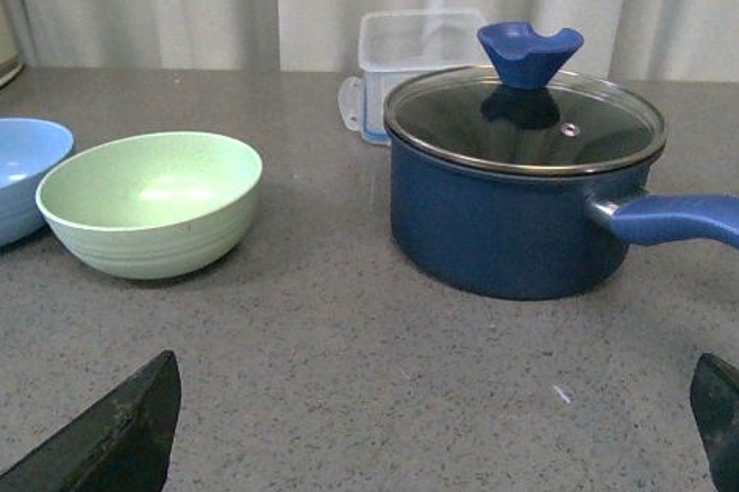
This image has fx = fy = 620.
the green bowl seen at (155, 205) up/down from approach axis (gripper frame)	Down 138 millimeters.
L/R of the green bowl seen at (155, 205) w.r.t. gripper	Left.
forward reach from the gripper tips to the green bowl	316 millimeters.
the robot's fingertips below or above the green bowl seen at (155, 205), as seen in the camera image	Below.
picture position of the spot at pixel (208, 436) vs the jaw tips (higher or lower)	Lower.
